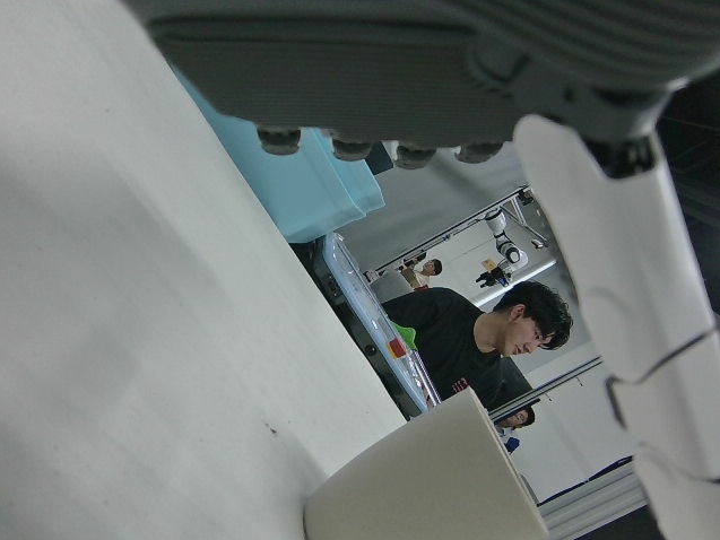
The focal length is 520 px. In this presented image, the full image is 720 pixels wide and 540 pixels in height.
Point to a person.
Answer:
(473, 338)

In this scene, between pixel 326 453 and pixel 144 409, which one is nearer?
pixel 144 409

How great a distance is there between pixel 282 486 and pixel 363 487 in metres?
0.04

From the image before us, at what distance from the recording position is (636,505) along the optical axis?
0.77 meters

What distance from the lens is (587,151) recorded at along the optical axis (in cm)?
7.2

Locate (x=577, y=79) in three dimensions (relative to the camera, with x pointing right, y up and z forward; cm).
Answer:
(2.7, 2.4, 6.5)

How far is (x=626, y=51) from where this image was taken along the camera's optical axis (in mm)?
60

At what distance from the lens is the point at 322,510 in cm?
25.9

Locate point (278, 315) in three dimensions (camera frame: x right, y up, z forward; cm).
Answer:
(-6.3, -3.6, 40.6)

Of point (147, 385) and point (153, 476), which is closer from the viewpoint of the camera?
point (153, 476)

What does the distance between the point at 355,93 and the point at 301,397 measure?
0.30 metres

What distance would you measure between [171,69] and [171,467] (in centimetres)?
40.5

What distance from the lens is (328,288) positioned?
2.375 ft

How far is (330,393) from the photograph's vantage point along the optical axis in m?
0.43

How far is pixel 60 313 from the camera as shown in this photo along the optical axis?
0.18 metres

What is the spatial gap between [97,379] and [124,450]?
2.6 centimetres

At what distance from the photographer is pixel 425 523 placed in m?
0.23

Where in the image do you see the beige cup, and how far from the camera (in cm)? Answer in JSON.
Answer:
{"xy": [427, 485], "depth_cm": 23.5}

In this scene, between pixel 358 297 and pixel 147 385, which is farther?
pixel 358 297
